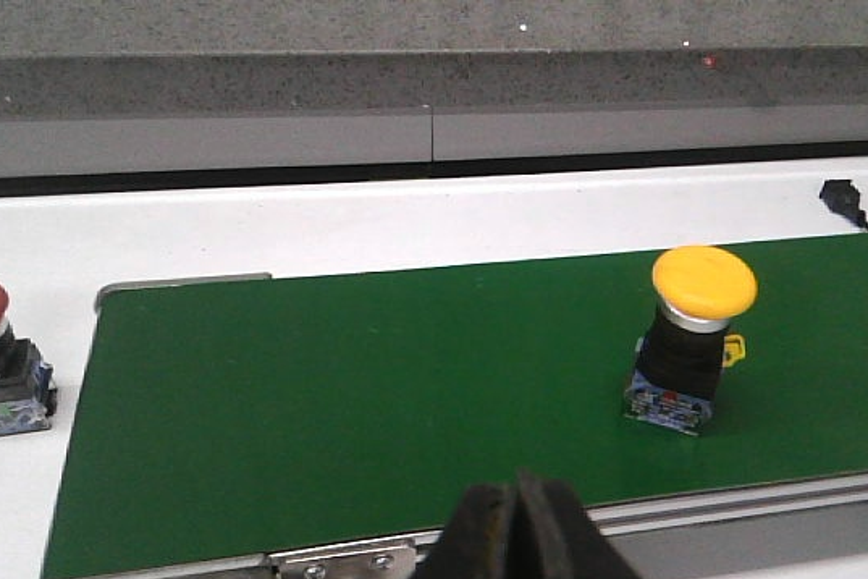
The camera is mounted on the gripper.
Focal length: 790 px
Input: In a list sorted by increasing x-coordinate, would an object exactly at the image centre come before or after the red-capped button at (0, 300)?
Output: After
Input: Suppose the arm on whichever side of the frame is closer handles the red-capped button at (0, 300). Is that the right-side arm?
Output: No
